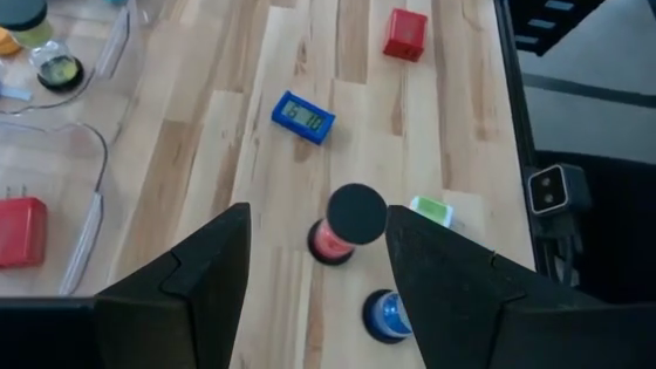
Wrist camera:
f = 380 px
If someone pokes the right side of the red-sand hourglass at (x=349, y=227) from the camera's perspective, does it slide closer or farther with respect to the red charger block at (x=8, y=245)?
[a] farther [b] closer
b
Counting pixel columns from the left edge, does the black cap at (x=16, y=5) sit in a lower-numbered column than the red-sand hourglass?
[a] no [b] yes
b
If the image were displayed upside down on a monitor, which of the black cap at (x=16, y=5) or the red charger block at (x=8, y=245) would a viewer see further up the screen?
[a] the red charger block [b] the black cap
a
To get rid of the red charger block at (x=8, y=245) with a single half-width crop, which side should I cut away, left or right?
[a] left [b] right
a
